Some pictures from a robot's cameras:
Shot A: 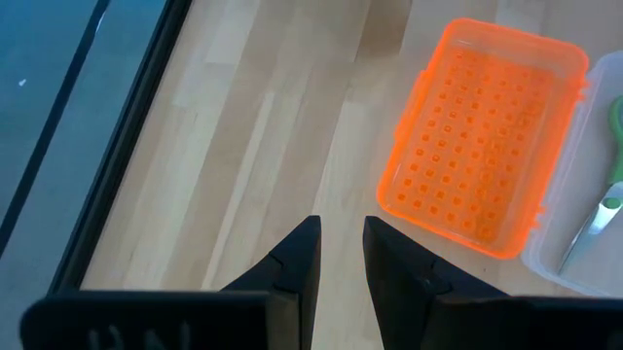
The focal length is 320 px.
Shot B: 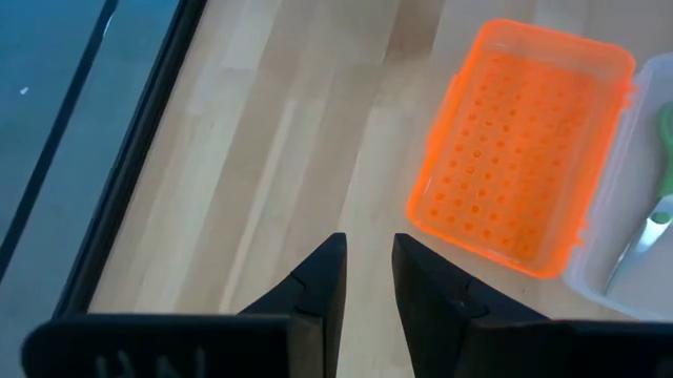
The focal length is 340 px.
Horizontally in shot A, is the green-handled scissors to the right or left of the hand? right
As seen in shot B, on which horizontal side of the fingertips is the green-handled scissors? right
